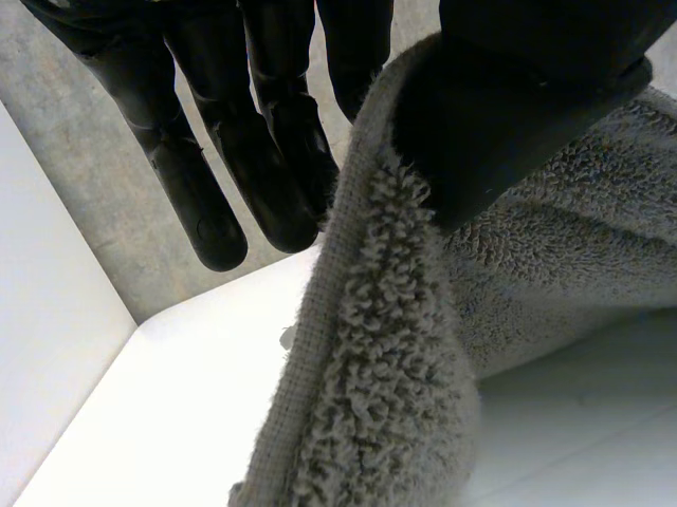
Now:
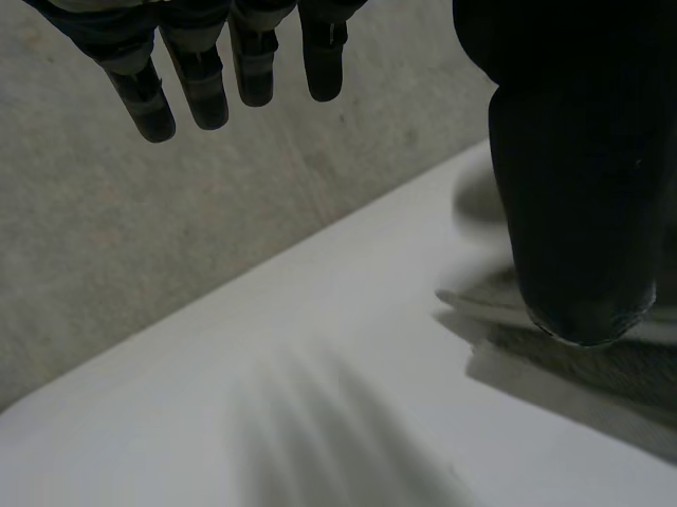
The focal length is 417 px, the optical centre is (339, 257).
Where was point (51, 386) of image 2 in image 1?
[186, 303]
